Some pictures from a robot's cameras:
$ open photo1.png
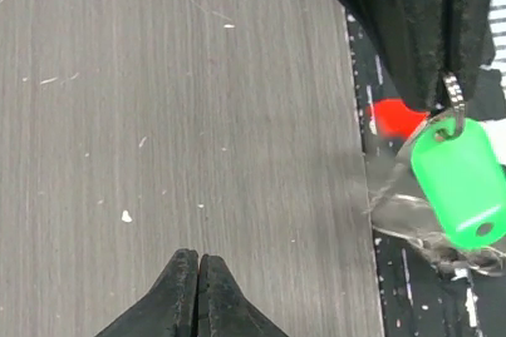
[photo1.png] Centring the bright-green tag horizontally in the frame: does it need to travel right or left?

Left.

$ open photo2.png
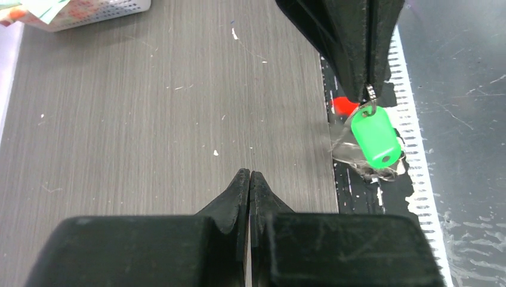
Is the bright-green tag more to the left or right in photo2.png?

Right.

